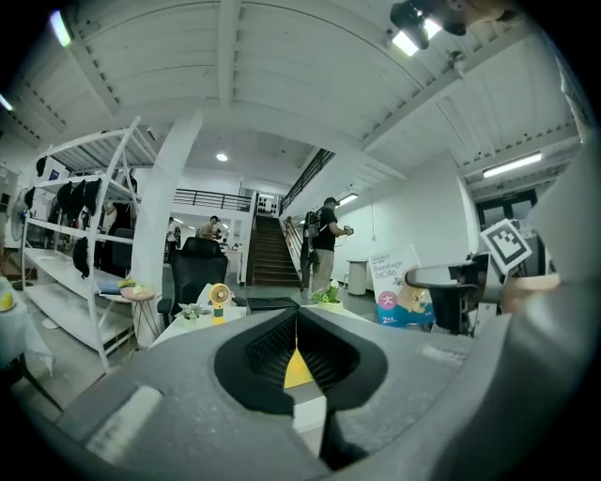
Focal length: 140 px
1. Depth reading at point x=346, y=189?
11.5 feet.
2. Depth reading at point x=369, y=238?
10.5 feet.
3. Depth reading at point x=193, y=181?
19.8 feet.
4. Depth reading at point x=208, y=258?
3.8 feet.
